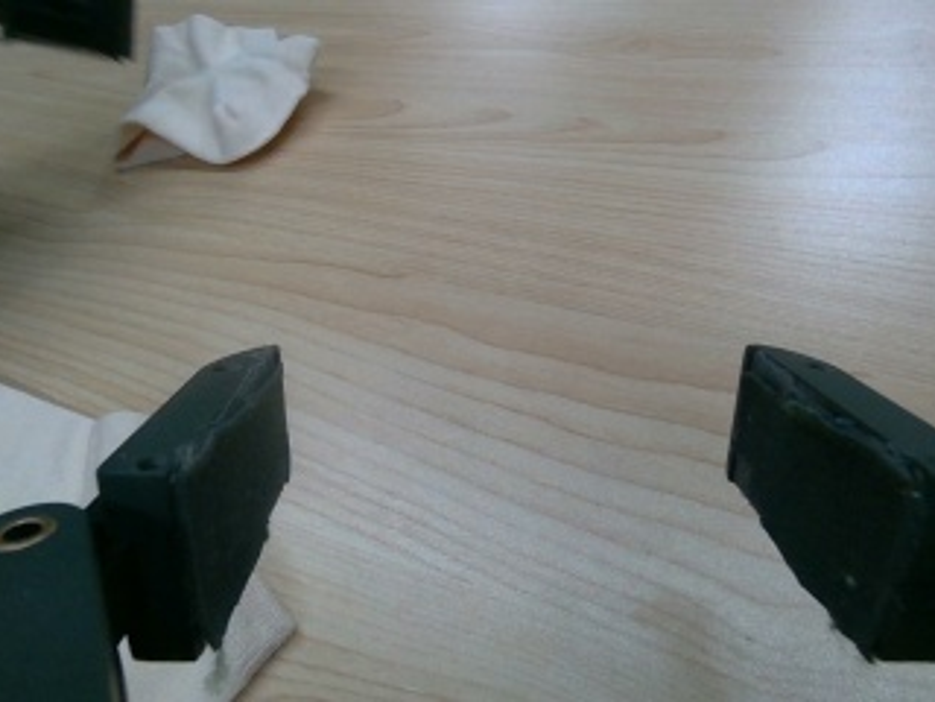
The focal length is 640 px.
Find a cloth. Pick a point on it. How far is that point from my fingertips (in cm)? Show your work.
Where the fingertips would meet: pixel (507, 387), depth ≈ 11.2 cm
Cloth: pixel (223, 95), depth ≈ 28.3 cm
Forward = object depth − fingertip depth = 28.3 − 11.2 = 17.1 cm
Right of the fingertips ≈ -11.3 cm
Down from the fingertips ≈ -12.0 cm
Straight-line distance = √(forward² + right² + down²) = √(17.1² + (-11.3)² + (-12.0)²) = 23.8 cm
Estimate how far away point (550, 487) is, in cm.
15.9
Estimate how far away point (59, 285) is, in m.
0.247
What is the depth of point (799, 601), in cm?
13.4
